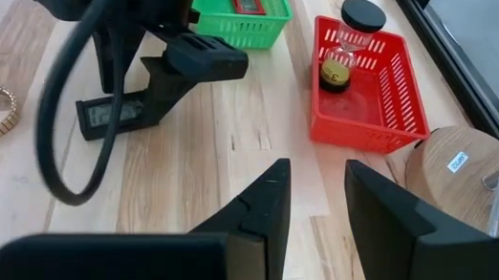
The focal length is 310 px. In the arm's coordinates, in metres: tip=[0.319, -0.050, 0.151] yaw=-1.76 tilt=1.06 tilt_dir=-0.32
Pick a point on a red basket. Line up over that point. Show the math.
Red basket: pixel (380, 114)
Spot straight below the gripper: (251, 278)
Offset right in the picture ≈ 0.138 m
Offset up in the picture ≈ 0.184 m
Picture right, in the arm's axes = (cos(yaw), sin(yaw)) = (cos(-1.76), sin(-1.76)) = (-0.188, -0.982)
Picture up, in the arm's axes = (-sin(yaw), cos(yaw)) = (0.982, -0.188)
Move = offset right × picture right + offset up × picture up = 0.138 × (-0.188, -0.982) + 0.184 × (0.982, -0.188) = (0.155, -0.170) m
Target = tip + move = (0.319, -0.050) + (0.155, -0.170) = (0.474, -0.220) m
Distance to move = √(0.155² + (-0.170)²) = 0.230 m
Lined up to begin with (within 0.02 m)? 0.230 ≥ 0.02, so no
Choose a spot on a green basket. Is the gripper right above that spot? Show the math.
Green basket: pixel (249, 31)
Spot straight below the gripper: (251, 278)
Offset right in the picture ≈ -0.029 m
Offset up in the picture ≈ 0.250 m
Picture right, in the arm's axes = (cos(yaw), sin(yaw)) = (cos(-1.76), sin(-1.76)) = (-0.188, -0.982)
Picture up, in the arm's axes = (-sin(yaw), cos(yaw)) = (0.982, -0.188)
Move = offset right × picture right + offset up × picture up = -0.029 × (-0.188, -0.982) + 0.250 × (0.982, -0.188) = (0.251, -0.019) m
Target = tip + move = (0.319, -0.050) + (0.251, -0.019) = (0.570, -0.069) m
Distance to move = √(0.251² + (-0.019)²) = 0.252 m
Lined up (within 0.02 m)? 0.252 ≥ 0.02, so no
